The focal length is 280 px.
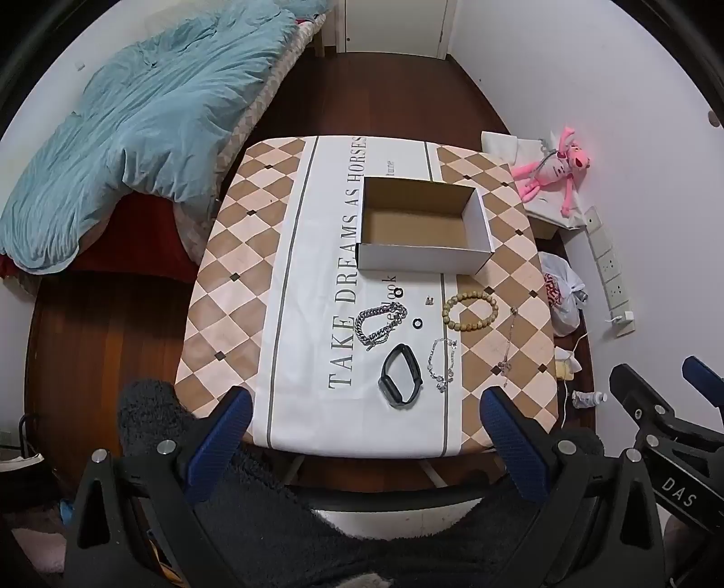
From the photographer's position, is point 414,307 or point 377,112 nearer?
point 414,307

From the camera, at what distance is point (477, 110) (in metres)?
1.304

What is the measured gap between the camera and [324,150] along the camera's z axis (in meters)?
0.484

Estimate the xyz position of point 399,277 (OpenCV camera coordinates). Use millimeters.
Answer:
(51, -43, 394)

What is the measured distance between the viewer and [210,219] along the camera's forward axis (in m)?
0.487

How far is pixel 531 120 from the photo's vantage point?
0.881m

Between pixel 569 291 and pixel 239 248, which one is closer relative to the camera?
pixel 239 248

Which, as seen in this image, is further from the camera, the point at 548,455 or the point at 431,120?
the point at 431,120

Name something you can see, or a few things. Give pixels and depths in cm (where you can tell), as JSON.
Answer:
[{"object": "thin silver bracelet", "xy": [441, 364]}, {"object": "black band watch", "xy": [399, 376]}, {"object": "teal duvet", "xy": [136, 122]}, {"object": "checkered cloth", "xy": [235, 253], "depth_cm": 40.0}, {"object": "heavy silver chain bracelet", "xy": [379, 326]}, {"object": "thin necklace", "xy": [508, 348]}]

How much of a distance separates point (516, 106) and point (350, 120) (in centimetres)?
86.7

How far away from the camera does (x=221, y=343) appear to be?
1.153 feet

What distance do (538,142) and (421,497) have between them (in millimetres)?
1258

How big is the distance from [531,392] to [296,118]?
1.531 meters

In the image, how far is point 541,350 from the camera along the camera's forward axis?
35.9 cm

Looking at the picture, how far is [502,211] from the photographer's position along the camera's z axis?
447 mm

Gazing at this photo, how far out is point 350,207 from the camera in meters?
0.434

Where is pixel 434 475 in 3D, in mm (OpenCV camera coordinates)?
(168, 398, 559)

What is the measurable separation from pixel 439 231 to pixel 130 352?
1091 millimetres
